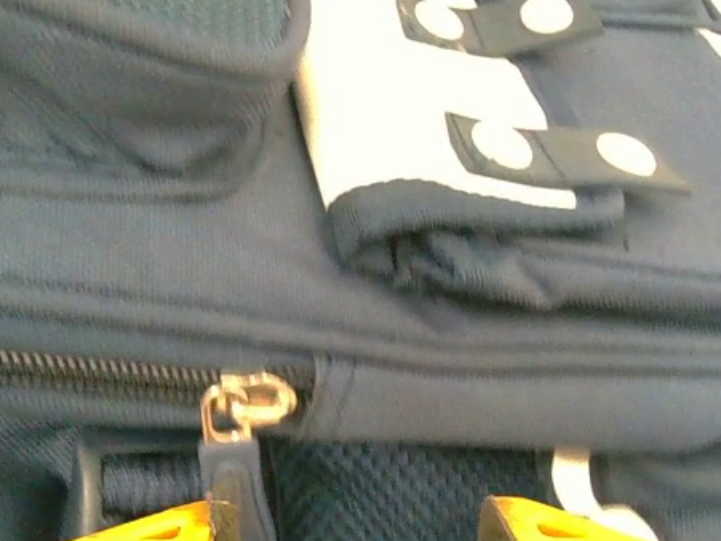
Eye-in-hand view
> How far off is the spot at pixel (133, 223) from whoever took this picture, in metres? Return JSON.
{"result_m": 0.100}
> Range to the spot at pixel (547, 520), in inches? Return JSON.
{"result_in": 3.2}
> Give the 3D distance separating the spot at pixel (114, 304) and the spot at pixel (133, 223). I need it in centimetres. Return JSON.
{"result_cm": 1.4}
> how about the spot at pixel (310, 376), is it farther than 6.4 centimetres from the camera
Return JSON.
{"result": true}
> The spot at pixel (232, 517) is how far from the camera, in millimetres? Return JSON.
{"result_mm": 88}
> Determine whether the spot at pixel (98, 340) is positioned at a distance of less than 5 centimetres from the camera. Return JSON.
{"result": false}
